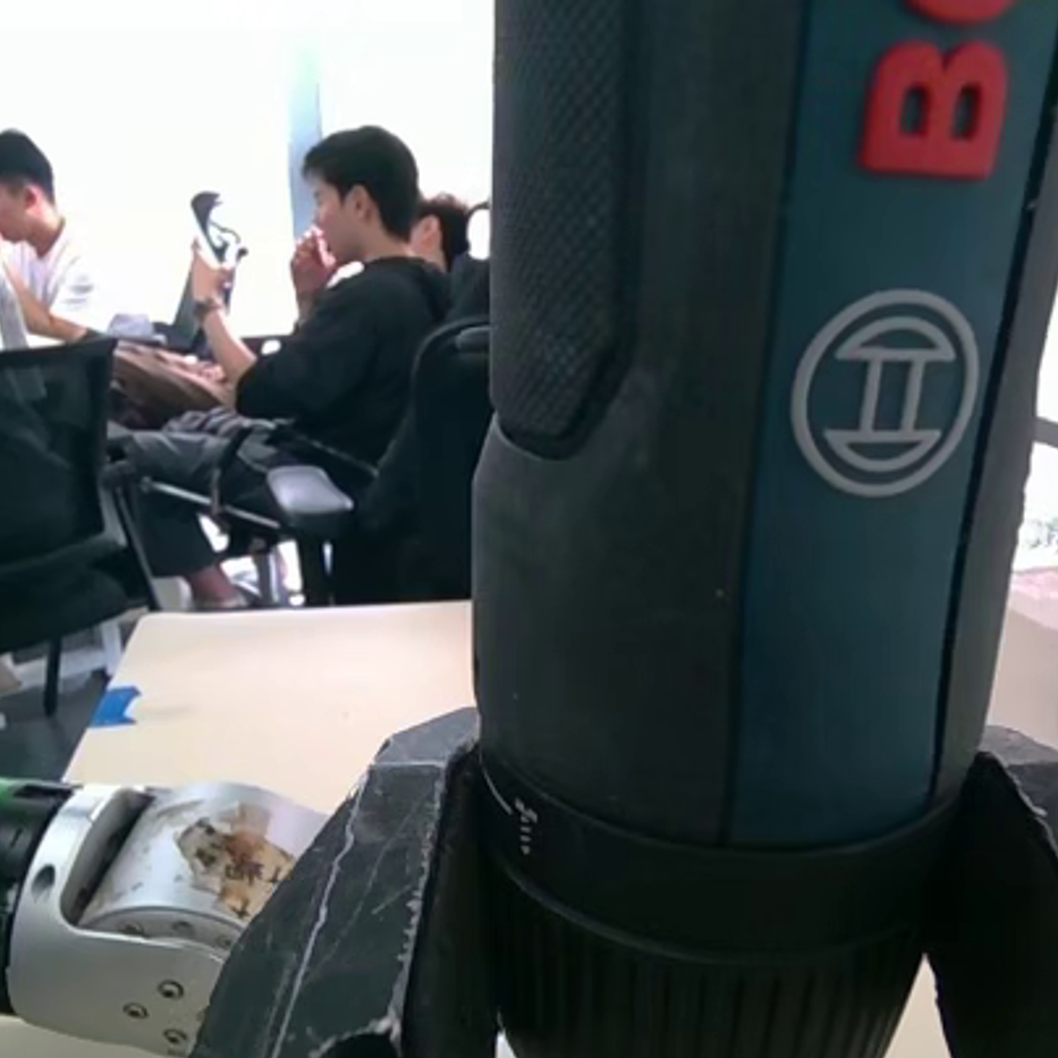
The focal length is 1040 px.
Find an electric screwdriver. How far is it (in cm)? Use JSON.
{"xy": [781, 216], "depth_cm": 5.5}
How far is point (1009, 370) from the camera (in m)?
0.062
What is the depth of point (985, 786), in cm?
7.7
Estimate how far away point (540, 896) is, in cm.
7.5
